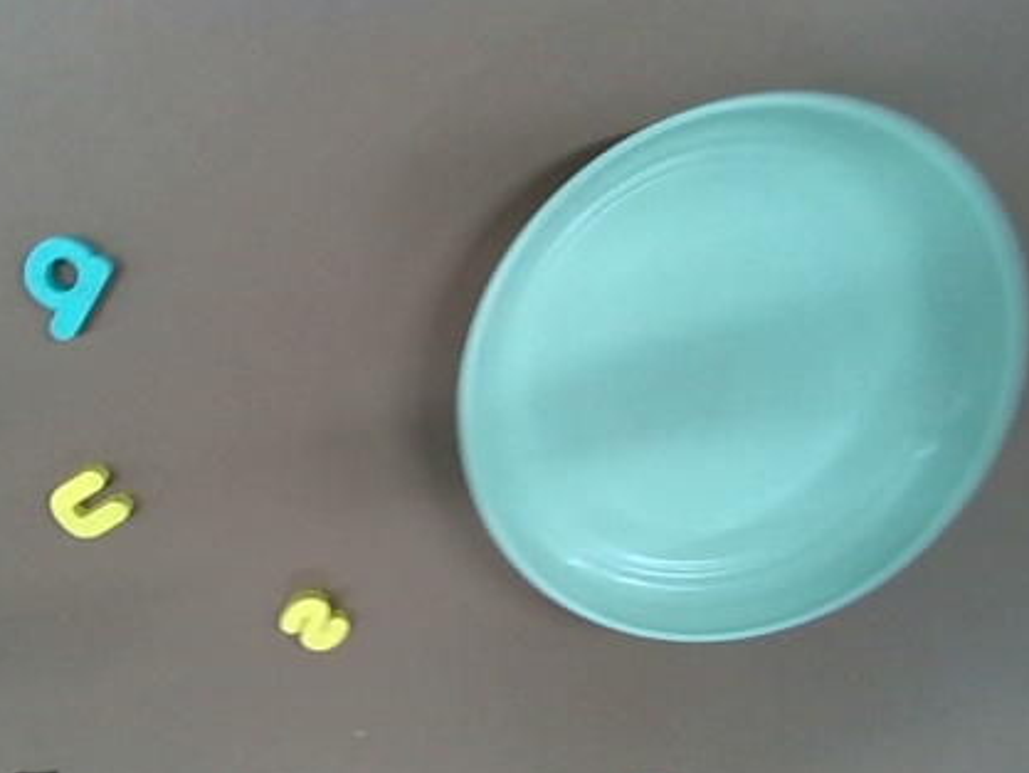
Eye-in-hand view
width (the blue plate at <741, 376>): 20.0 centimetres
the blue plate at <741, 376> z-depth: 35.1 centimetres
